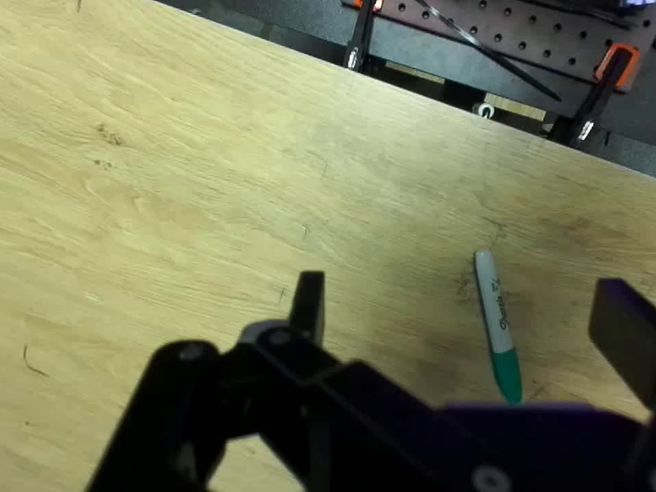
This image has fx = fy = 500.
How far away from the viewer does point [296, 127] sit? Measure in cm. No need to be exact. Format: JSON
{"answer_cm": 41}
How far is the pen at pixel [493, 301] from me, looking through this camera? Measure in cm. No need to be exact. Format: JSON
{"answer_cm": 40}
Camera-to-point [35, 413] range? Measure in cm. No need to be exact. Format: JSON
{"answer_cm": 56}
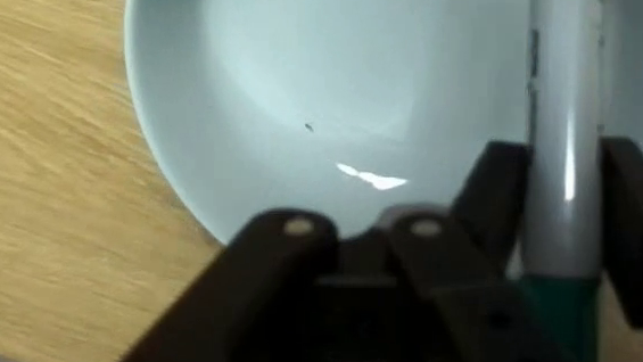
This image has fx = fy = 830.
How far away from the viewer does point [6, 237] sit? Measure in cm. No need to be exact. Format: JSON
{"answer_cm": 39}
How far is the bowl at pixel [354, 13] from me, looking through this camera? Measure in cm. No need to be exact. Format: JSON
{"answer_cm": 33}
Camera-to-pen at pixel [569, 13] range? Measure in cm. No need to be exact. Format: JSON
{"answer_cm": 16}
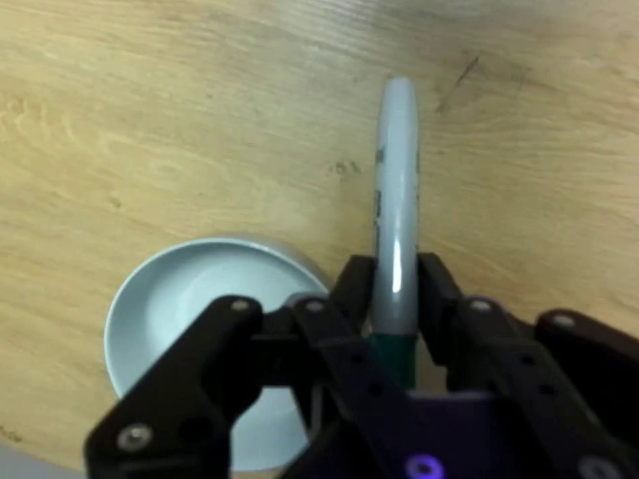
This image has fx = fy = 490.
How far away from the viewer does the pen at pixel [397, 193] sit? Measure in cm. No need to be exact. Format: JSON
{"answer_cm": 17}
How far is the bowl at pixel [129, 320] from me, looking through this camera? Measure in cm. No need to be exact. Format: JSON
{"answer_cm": 36}
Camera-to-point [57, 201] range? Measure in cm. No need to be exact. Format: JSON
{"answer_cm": 39}
